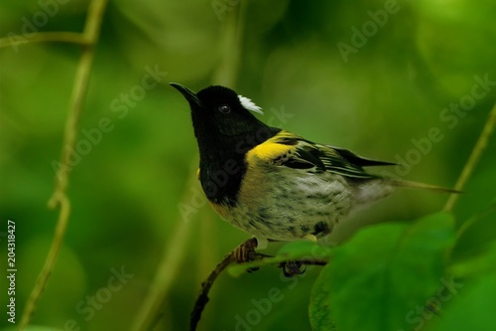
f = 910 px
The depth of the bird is 51 centimeters.
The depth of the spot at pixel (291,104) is 55 centimeters.
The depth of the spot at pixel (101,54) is 58 centimeters.
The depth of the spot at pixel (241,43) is 56 centimeters.
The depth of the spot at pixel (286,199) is 50 centimeters.
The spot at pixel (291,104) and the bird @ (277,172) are 6 centimeters apart.
